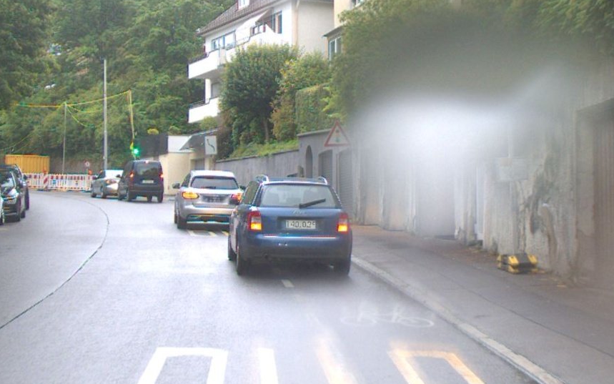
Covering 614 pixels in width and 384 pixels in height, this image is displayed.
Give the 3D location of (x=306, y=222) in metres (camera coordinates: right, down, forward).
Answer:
(-0.01, 0.41, 16.61)

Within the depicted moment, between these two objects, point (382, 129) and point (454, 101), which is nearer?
point (454, 101)

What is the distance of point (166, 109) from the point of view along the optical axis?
263 feet

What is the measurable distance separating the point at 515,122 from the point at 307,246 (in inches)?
148

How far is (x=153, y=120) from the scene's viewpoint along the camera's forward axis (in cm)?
7899

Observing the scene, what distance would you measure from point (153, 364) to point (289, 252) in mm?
7348

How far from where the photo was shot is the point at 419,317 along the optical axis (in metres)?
12.8

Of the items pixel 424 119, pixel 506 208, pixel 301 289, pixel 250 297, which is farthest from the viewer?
pixel 424 119

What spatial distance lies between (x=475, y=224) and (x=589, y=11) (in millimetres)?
8439

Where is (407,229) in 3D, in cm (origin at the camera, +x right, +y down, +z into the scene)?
(240, 86, 2734)

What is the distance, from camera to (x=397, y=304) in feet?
45.8

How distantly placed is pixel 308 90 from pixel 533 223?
27962mm

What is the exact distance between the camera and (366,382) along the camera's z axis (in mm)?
8673

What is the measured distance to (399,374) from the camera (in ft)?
29.9

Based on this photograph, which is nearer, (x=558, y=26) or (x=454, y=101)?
(x=558, y=26)

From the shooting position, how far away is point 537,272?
670 inches

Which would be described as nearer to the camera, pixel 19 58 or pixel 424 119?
pixel 424 119

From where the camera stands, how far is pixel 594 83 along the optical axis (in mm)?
15057

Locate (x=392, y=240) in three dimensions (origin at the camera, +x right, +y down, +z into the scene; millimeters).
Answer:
(1825, 987, 24615)

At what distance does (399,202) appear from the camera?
94.3 ft

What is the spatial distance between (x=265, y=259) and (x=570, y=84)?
16.2 feet

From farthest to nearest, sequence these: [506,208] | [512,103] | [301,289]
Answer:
[506,208]
[512,103]
[301,289]

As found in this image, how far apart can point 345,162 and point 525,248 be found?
1762 centimetres
